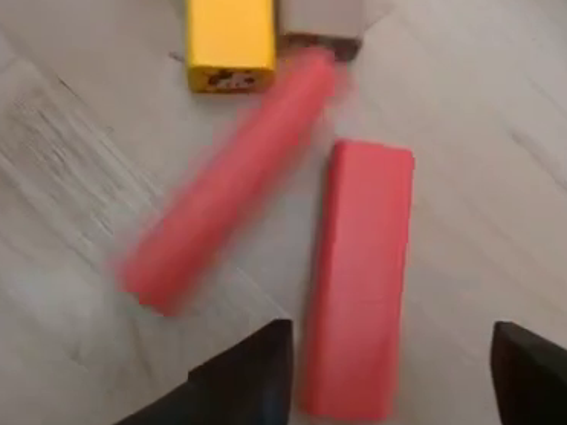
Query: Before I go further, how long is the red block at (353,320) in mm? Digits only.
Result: 76
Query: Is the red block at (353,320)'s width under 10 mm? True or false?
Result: false
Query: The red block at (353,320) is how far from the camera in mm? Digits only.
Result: 132
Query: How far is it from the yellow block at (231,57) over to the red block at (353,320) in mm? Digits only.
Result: 79
